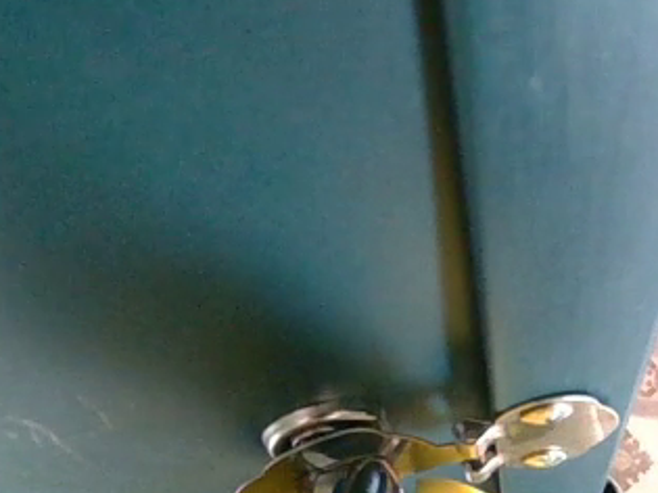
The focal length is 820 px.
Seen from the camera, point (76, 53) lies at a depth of 43 millimetres.
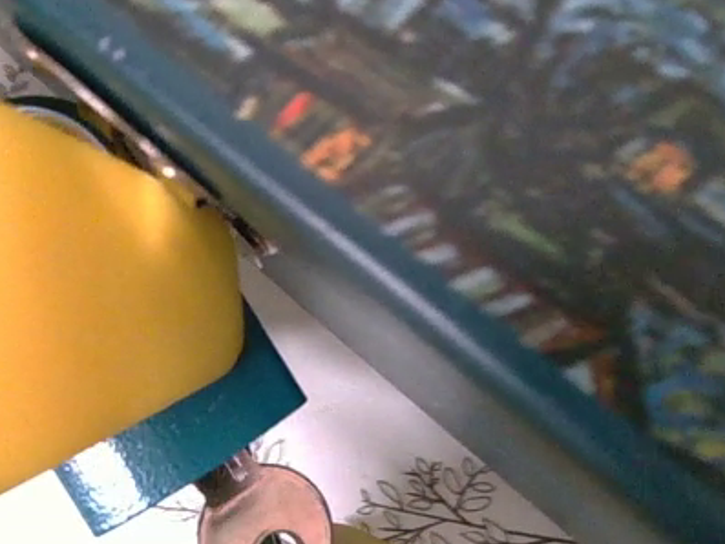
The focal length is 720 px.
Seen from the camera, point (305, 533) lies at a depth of 75 millimetres.
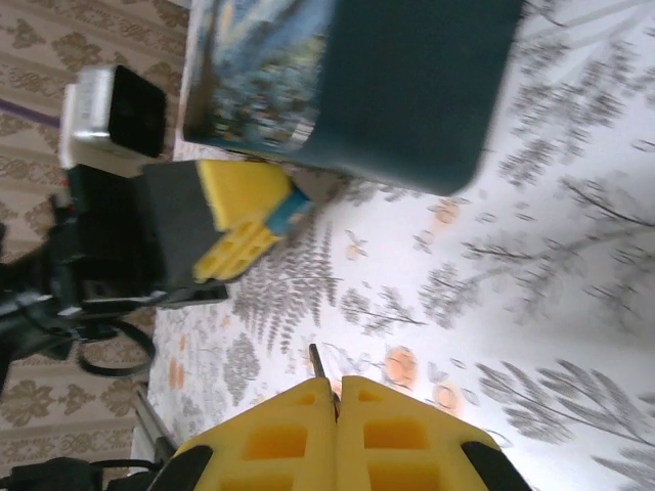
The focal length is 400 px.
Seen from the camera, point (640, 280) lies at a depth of 105 millimetres.
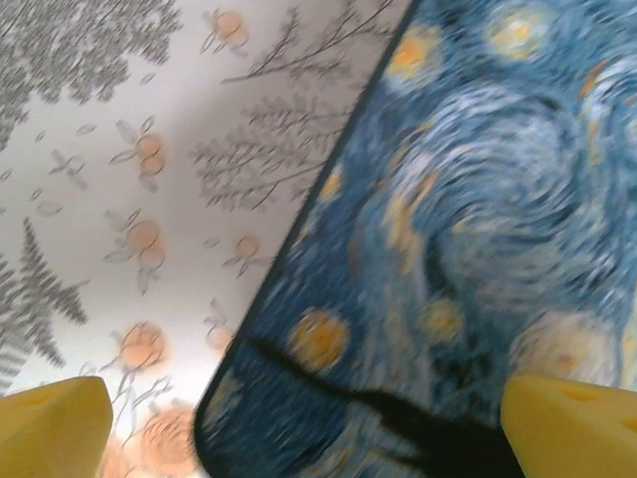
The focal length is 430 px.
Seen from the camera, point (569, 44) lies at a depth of 98 millimetres.
